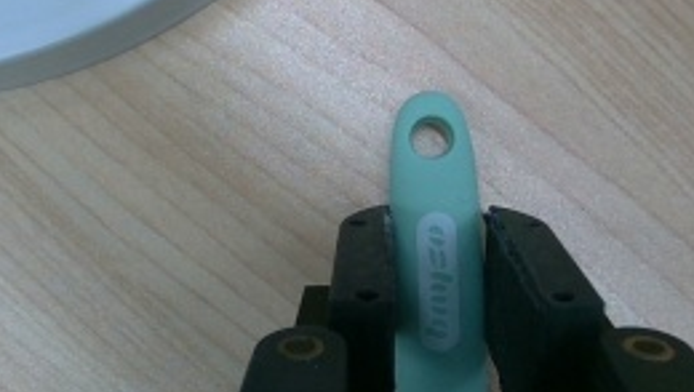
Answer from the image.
depth of pixel 609,286
[a] 10.0 inches
[b] 2.8 inches
[c] 6.5 inches
[d] 4.2 inches
d
Next, the distance between pixel 609,286 and pixel 367,9.
[a] 0.7 inches
[b] 1.4 inches
[c] 0.3 inches
[d] 2.8 inches
d
Estimate the true distance between pixel 668,182 and pixel 230,364.
[a] 3.6 inches
[b] 1.7 inches
a
What depth does the camera see pixel 230,364 at?
[a] 2.3 inches
[b] 4.4 inches
[c] 8.6 inches
[d] 16.9 inches
b
Pixel 54,190 is how far from the camera?
[a] 1.7 inches
[b] 4.6 inches
[c] 2.8 inches
[d] 1.0 inches
b
